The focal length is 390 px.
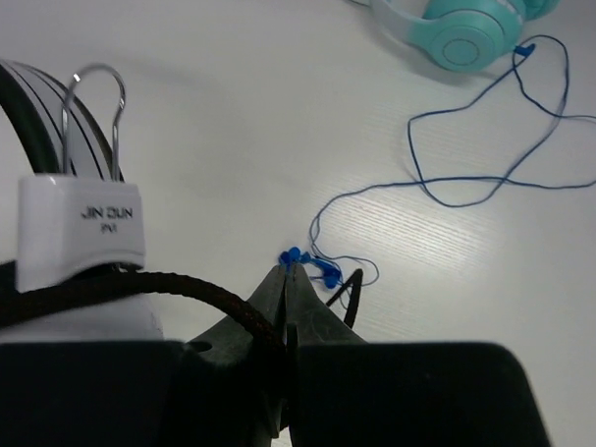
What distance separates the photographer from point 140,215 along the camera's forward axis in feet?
0.48

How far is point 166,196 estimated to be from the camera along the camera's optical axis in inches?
14.63

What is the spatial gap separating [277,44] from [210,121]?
108mm

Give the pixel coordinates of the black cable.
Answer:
(153, 277)

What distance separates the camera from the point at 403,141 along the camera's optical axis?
38.2cm

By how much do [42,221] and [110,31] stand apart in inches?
14.74

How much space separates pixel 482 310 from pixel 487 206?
0.324 feet

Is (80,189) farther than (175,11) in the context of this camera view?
No

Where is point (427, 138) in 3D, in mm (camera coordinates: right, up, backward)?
(129, 85, -383)

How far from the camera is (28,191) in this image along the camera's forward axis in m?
0.11

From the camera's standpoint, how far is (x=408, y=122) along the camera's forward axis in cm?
38.5

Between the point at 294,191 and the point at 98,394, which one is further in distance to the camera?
the point at 294,191

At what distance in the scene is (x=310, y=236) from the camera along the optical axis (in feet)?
1.20

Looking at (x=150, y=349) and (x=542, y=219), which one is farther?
(x=542, y=219)

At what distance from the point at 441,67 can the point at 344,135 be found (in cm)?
12.8

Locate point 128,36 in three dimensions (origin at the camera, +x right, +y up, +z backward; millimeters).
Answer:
(-177, 195, -403)

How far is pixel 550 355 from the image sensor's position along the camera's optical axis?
13.59 inches

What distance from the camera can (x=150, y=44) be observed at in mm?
401
